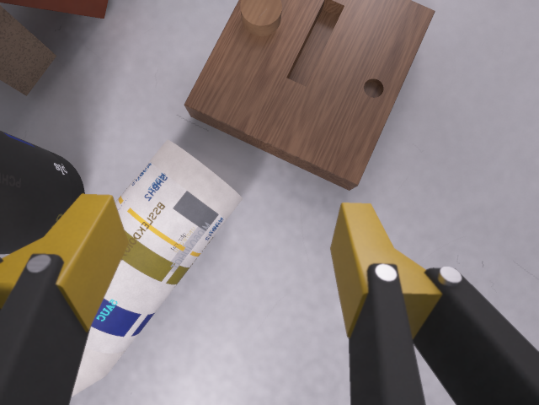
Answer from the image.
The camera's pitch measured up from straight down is 7°.
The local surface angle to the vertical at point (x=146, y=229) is 85°.
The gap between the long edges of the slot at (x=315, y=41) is 13 millimetres.
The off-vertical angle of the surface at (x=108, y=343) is 41°.
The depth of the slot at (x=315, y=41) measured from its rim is 11 millimetres.
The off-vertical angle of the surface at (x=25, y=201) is 0°.
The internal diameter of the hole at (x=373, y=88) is 12 millimetres.
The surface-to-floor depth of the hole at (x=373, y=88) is 4 millimetres.
